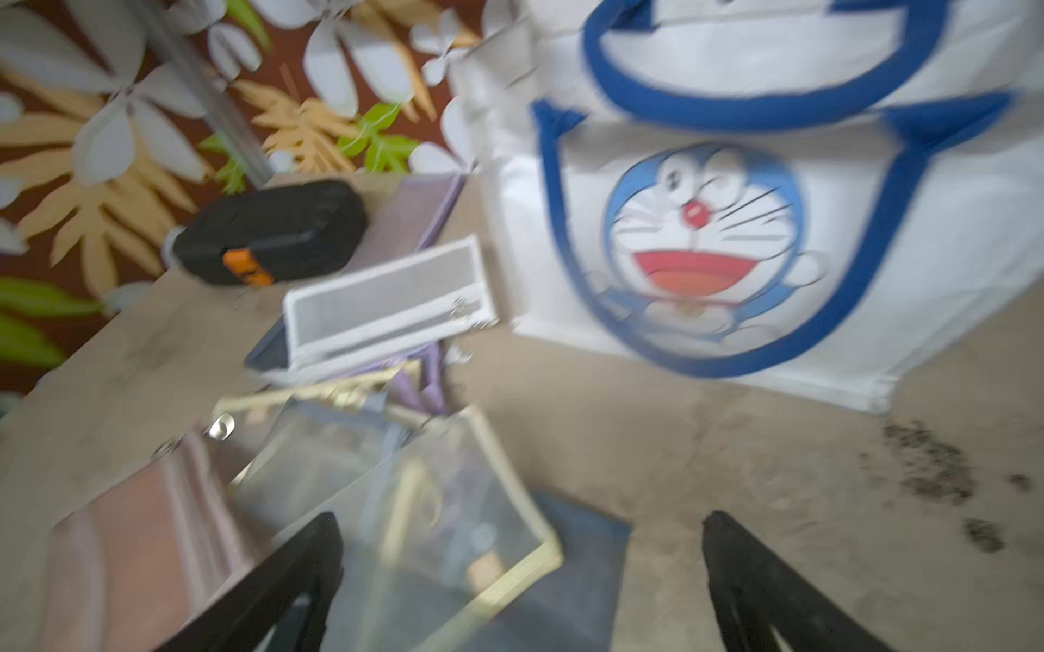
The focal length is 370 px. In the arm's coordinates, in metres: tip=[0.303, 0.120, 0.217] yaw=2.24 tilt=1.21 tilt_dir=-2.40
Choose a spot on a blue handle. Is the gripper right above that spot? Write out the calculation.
Blue handle: at (828, 105)
Spot straight below the gripper: (576, 625)
Offset right in the picture ≈ 0.133 m
Offset up in the picture ≈ 0.139 m
Picture right, in the arm's axes = (cos(yaw), sin(yaw)) = (cos(2.24), sin(2.24)) = (-0.620, 0.784)
Picture up, in the arm's axes = (-sin(yaw), cos(yaw)) = (-0.784, -0.620)
Move = offset right × picture right + offset up × picture up = 0.133 × (-0.620, 0.784) + 0.139 × (-0.784, -0.620) = (-0.191, 0.018) m
Target = tip + move = (0.303, 0.120) + (-0.191, 0.018) = (0.112, 0.138) m
Length of the move = √((-0.191)² + 0.018²) = 0.192 m
Lined up (within 0.02 m)? 0.192 ≥ 0.02, so no
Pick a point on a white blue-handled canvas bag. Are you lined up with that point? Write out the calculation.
White blue-handled canvas bag: at (759, 252)
Spot straight below the gripper: (576, 625)
Offset right in the picture ≈ 0.132 m
Offset up in the picture ≈ 0.151 m
Picture right, in the arm's axes = (cos(yaw), sin(yaw)) = (cos(2.24), sin(2.24)) = (-0.620, 0.784)
Picture up, in the arm's axes = (-sin(yaw), cos(yaw)) = (-0.784, -0.620)
Move = offset right × picture right + offset up × picture up = 0.132 × (-0.620, 0.784) + 0.151 × (-0.784, -0.620) = (-0.200, 0.010) m
Target = tip + move = (0.303, 0.120) + (-0.200, 0.010) = (0.103, 0.130) m
Length of the move = √((-0.200)² + 0.010²) = 0.200 m
Lined up (within 0.02 m)? 0.200 ≥ 0.02, so no
